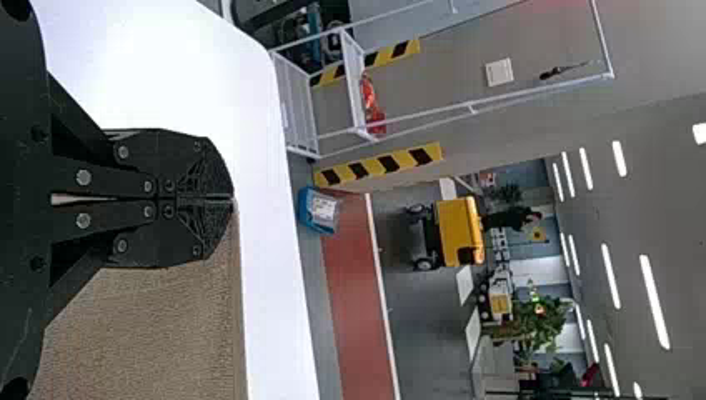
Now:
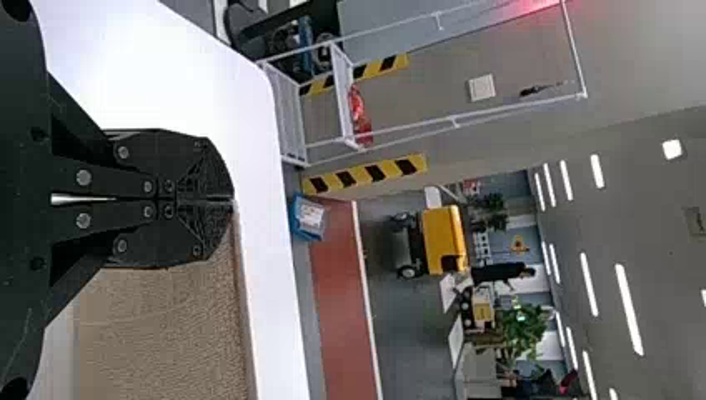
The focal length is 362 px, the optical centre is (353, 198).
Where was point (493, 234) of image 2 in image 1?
[510, 225]
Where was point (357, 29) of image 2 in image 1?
[367, 14]
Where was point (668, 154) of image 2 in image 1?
[698, 138]
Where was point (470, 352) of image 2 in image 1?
[487, 345]
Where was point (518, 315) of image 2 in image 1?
[537, 308]
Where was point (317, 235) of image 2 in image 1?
[329, 228]
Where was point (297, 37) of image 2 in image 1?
[306, 26]
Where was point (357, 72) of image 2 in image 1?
[368, 60]
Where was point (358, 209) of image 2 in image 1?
[372, 201]
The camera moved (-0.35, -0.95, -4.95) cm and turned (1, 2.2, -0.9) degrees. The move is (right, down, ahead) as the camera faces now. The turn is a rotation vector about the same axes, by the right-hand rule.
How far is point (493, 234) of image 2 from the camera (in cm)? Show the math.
In image 1: (510, 225)
Lens distortion: small
Without the rotation = (510, 225) rotated by (-1, -2.2, 0.9) degrees = (493, 233)
Parallax in y = 233 - 234 = -1 px, too small to triangulate
Estimated depth ~ 1376.3 cm
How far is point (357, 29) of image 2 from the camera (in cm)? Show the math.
In image 1: (367, 14)
Lens distortion: small
Without the rotation = (367, 14) rotated by (-1, -2.2, 0.9) degrees = (356, 22)
Parallax in y = 22 - 29 = -7 px, too small to triangulate
Estimated depth ~ 224.3 cm
